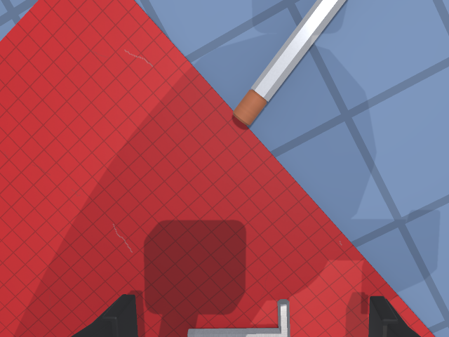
Calculate the tool-frame translation, excluding approach, that aligns the gripper with the hex key. Answer in centimeters.
0.1 centimeters to the left, 1.6 centimeters down
Advance the TCP 5.3 centimeters along its approach direction: would it remain short of point (401, 199)?
no
Tell me the gap between the fingertips and point (413, 295). Answer in centimeters.
8.3 centimeters
Compute the x-y correction (end-effector frame, no approach) needed to point the gripper at point (130, 135). Answer in centimeters.
6.0 centimeters to the left, 8.2 centimeters up
Estimate the sideways and vertical offset of point (401, 199) from the gripper's line of sight. Answer in centimeters.
7.1 centimeters to the right, 5.1 centimeters up
How deep is the hex key relative to the fingertips, in the gripper's pointing direction? Answer in centimeters.
1.7 centimeters
How far should I advance the hand so its fingertips are level with point (130, 135)? Answer in centimeters.
2.2 centimeters
